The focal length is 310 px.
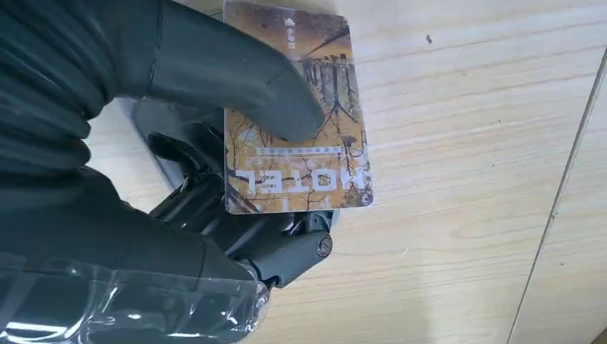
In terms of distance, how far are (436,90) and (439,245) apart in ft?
0.396

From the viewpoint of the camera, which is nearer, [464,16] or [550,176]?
[464,16]

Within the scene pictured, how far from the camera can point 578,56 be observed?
0.152 metres

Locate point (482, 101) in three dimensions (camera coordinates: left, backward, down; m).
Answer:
(-0.094, -0.162, -0.038)

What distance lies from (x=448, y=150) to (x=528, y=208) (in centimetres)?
8.8

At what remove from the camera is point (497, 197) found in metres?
0.203

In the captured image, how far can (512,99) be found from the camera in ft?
0.535

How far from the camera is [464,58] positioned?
148 millimetres

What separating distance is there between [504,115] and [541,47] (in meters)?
0.035

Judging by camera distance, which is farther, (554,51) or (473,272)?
(473,272)

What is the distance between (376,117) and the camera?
16.2 cm

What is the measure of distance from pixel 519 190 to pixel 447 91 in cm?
9.7

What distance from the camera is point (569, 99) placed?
0.165m

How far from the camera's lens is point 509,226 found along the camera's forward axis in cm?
22.0

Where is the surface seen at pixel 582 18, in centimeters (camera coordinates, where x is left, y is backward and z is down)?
(-12.8, -14.2, -7.2)

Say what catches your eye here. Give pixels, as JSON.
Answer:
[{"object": "card", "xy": [299, 175]}]

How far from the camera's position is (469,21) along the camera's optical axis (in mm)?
139
